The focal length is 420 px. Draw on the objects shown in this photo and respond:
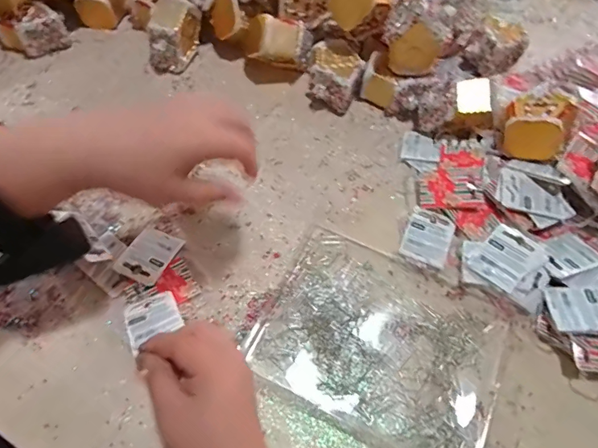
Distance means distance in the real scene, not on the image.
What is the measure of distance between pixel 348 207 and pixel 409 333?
14.1cm

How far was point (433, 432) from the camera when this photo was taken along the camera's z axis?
1.145 ft

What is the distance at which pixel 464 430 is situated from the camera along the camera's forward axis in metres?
0.351

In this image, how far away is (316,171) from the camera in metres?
0.476

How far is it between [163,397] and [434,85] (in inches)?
16.90

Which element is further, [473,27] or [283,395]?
[473,27]

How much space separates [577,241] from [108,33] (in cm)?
62.2

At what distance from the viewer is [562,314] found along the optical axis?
1.247 ft

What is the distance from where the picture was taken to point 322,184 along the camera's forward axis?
1.534 feet

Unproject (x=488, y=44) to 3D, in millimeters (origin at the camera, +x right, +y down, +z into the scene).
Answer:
(229, -219, 527)

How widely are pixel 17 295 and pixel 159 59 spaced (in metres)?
0.327

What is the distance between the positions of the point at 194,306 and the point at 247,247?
0.079 meters

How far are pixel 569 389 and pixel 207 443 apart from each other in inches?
12.20

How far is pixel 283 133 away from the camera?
0.502 meters

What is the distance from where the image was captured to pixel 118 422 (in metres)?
0.339

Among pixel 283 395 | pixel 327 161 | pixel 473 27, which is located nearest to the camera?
pixel 283 395

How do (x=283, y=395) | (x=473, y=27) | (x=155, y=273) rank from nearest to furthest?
(x=283, y=395) → (x=155, y=273) → (x=473, y=27)

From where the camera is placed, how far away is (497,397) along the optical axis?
0.367m

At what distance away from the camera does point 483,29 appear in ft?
1.754

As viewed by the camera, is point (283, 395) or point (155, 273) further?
point (155, 273)

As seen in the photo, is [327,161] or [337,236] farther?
[327,161]

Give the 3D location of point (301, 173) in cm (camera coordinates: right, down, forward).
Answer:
(0.3, -5.7, 47.4)

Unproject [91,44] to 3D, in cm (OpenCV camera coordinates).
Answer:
(-28.5, -24.7, 56.4)
